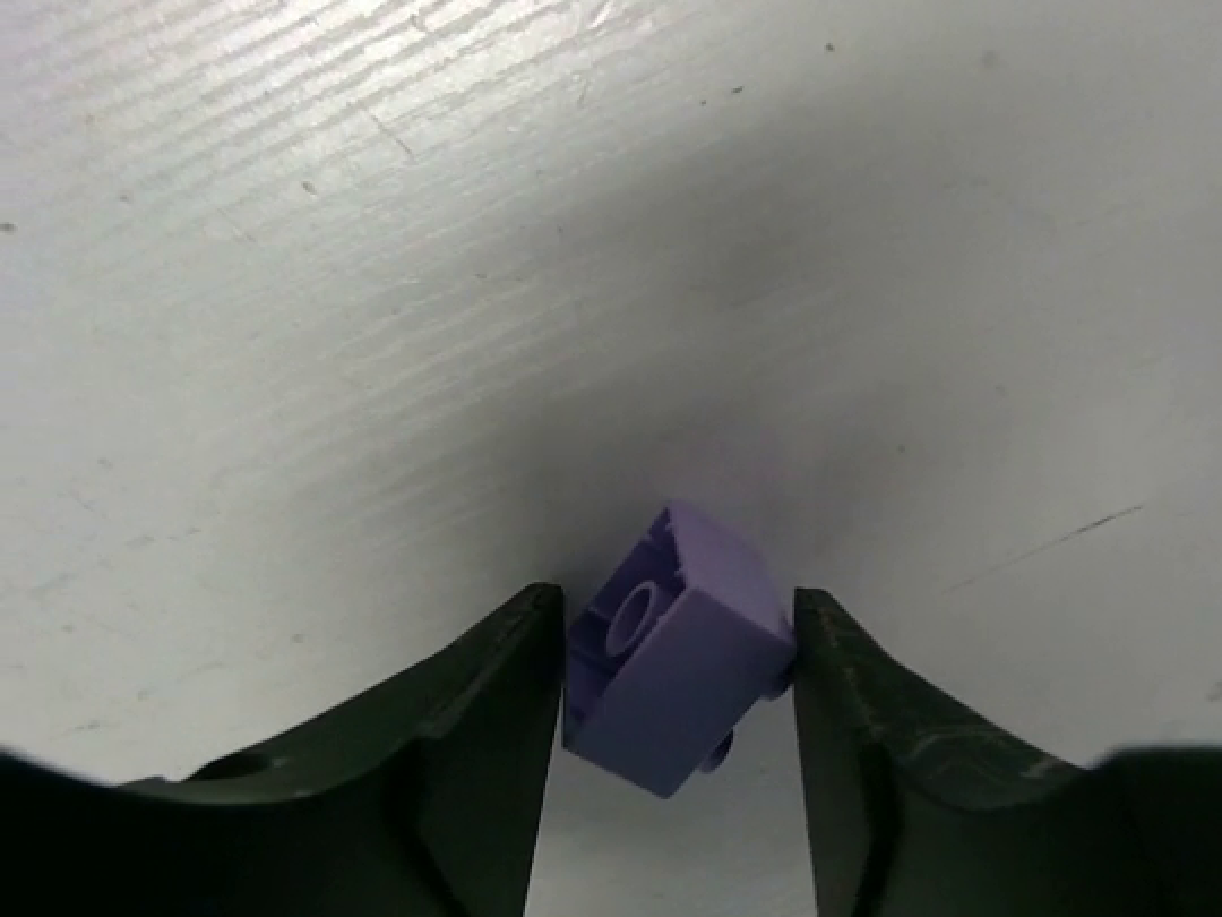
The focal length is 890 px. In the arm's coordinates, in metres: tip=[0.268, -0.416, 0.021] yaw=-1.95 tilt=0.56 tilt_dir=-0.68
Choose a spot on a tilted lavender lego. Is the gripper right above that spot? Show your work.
Tilted lavender lego: at (680, 691)
Spot straight below the gripper: (675, 606)
Error right in the image ≈ -0.003 m
Error up in the image ≈ -0.004 m
Image right, in the arm's axes = (cos(yaw), sin(yaw)) = (cos(-1.95), sin(-1.95)) = (-0.370, -0.929)
Image up, in the arm's axes = (-sin(yaw), cos(yaw)) = (0.929, -0.370)
Move = error right * image right + error up * image up = -0.003 * (-0.370, -0.929) + (-0.004) * (0.929, -0.370) = (-0.003, 0.004) m
Goal = tip + move = (0.268, -0.416) + (-0.003, 0.004) = (0.265, -0.412) m
Distance to move = sqrt((-0.003)^2 + 0.004^2) = 0.005 m
Lined up (within 0.02 m)? 0.005 < 0.02, so yes
